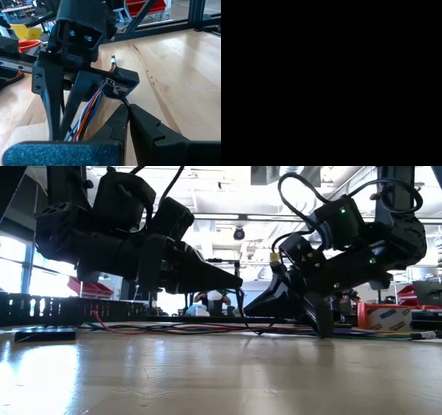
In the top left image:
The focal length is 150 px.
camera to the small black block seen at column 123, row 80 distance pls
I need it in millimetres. The depth is 192mm.
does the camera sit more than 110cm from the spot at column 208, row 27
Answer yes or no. No
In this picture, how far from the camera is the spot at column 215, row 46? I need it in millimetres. Around 344mm.
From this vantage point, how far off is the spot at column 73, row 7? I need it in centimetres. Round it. Close to 14cm.
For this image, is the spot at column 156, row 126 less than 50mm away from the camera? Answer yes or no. No
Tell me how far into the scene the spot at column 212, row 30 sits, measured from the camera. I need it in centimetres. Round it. Close to 44cm.
